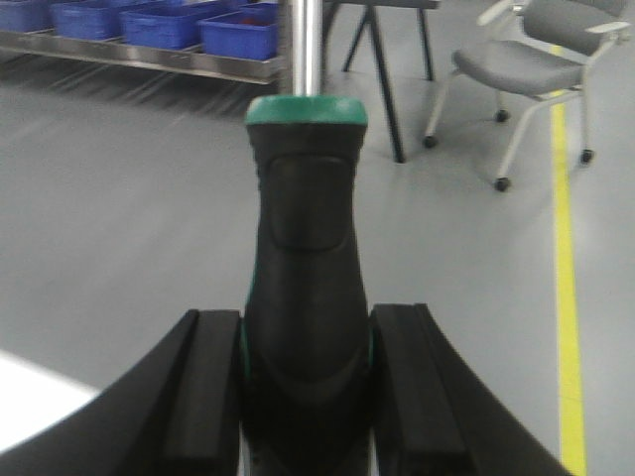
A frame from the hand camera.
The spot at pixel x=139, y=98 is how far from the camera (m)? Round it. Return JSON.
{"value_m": 2.9}
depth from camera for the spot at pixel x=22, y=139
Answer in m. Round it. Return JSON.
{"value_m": 2.5}
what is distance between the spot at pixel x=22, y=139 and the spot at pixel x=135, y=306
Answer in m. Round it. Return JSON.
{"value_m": 1.4}
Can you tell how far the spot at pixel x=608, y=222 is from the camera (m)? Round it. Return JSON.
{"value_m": 1.9}
